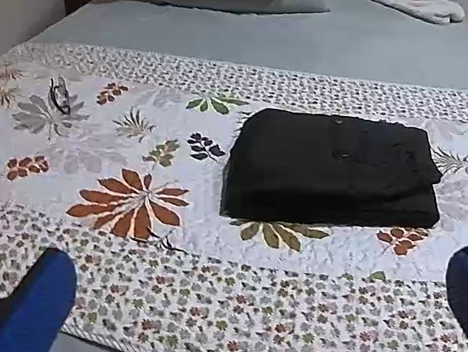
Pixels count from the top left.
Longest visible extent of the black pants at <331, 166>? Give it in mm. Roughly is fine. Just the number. 345
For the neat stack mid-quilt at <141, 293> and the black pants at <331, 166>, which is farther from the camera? black pants
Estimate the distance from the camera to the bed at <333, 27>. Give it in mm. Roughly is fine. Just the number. 1436
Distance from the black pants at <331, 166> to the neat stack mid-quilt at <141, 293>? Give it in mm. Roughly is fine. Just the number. 343
